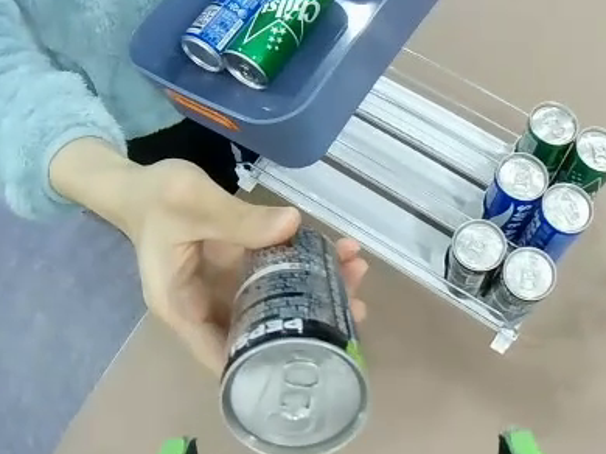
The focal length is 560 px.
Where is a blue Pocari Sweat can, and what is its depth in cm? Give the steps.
Location: (511, 199)
Endpoints: (491, 183), (537, 206)
Apparent size = √((537 - 491)² + (206 - 183)²) = 51 px
Real size ≈ 5.0 cm
Distance = focal length × real size / apparent size = 560 × 5.0 / 51 = 54.9 cm
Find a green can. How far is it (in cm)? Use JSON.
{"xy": [271, 39], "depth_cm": 46.3}
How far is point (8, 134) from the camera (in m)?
0.33
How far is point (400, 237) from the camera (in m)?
0.65
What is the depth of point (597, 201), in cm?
65.6
